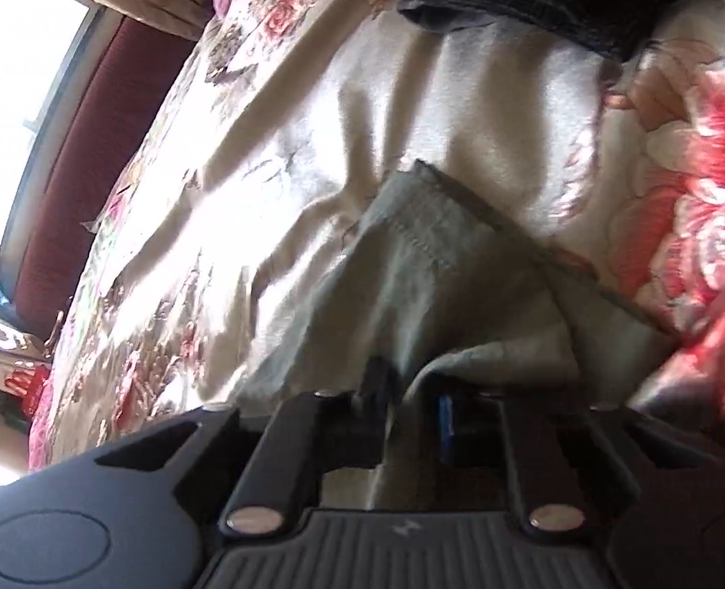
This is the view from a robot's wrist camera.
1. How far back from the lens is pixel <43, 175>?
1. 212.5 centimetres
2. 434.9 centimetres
1. 212.5 centimetres
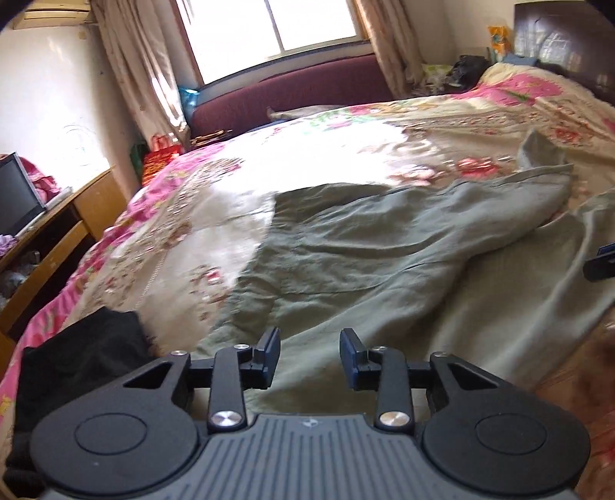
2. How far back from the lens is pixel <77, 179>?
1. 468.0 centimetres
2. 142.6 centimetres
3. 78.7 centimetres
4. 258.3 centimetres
2. 142.6 centimetres
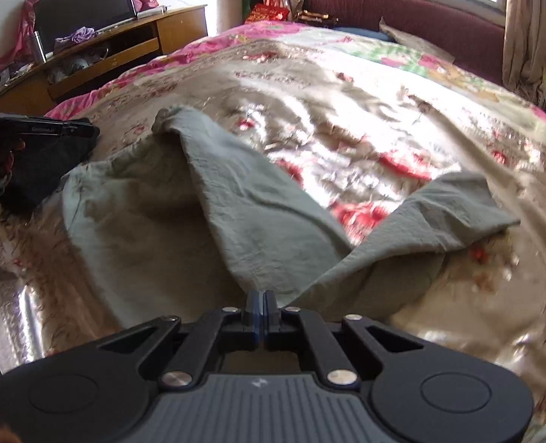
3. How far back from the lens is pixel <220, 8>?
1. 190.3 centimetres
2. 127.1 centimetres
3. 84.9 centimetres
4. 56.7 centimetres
1. 190.3 centimetres
